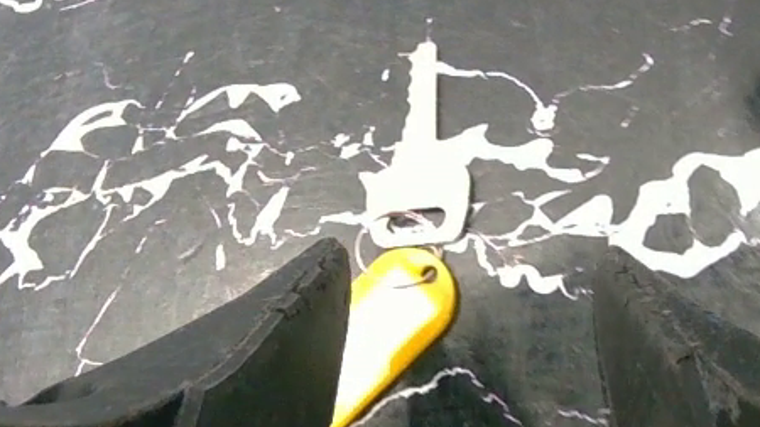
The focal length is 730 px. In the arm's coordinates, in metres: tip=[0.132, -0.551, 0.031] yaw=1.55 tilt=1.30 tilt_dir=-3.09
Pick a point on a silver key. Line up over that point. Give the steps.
Silver key: at (426, 162)
Where the gripper would land: (485, 272)
Offset right in the image ≈ -0.014 m
Offset up in the image ≈ 0.028 m
Image right, in the arm's axes = (cos(yaw), sin(yaw)) = (cos(1.55), sin(1.55)) = (0.021, 1.000)
Image up, in the arm's axes = (-sin(yaw), cos(yaw)) = (-1.000, 0.021)
Move = offset right × image right + offset up × image up = -0.014 × (0.021, 1.000) + 0.028 × (-1.000, 0.021) = (-0.028, -0.013) m
Target = tip + move = (0.132, -0.551) + (-0.028, -0.013) = (0.104, -0.564) m
Length of the move = √((-0.028)² + (-0.013)²) = 0.031 m
Lined up before moving (within 0.02 m)? 0.031 ≥ 0.02, so no
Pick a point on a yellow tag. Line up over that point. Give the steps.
Yellow tag: at (397, 314)
Where the gripper would land: (485, 272)
Offset right in the image ≈ -0.019 m
Offset up in the image ≈ -0.008 m
Image right, in the arm's axes = (cos(yaw), sin(yaw)) = (cos(1.55), sin(1.55)) = (0.021, 1.000)
Image up, in the arm's axes = (-sin(yaw), cos(yaw)) = (-1.000, 0.021)
Move = offset right × image right + offset up × image up = -0.019 × (0.021, 1.000) + (-0.008) × (-1.000, 0.021) = (0.008, -0.019) m
Target = tip + move = (0.132, -0.551) + (0.008, -0.019) = (0.140, -0.570) m
Length of the move = √(0.008² + (-0.019)²) = 0.021 m
Lined up before moving (within 0.02 m)? 0.021 ≥ 0.02, so no
